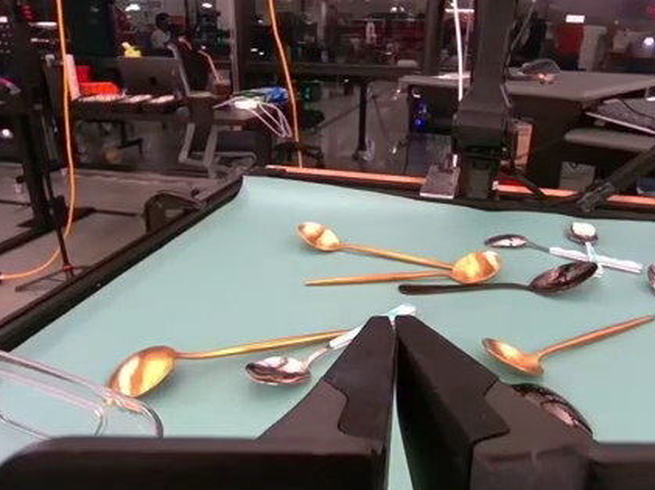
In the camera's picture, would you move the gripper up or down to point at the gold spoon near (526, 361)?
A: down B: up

A

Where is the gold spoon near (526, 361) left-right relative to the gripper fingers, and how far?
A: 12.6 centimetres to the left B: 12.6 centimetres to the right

B

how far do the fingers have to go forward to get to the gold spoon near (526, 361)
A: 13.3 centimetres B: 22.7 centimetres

B

